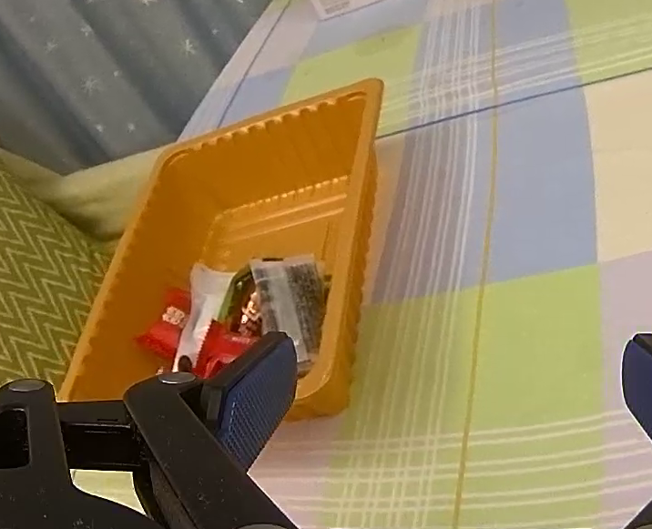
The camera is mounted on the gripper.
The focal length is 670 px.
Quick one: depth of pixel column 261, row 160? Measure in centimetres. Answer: 56.1
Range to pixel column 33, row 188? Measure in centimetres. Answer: 131.7
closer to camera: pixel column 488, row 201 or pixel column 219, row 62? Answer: pixel column 488, row 201
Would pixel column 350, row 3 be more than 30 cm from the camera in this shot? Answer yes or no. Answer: yes
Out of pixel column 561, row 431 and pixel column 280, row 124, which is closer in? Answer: pixel column 561, row 431
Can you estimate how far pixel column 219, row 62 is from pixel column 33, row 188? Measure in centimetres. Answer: 49.1
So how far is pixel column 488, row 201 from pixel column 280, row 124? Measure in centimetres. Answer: 18.2
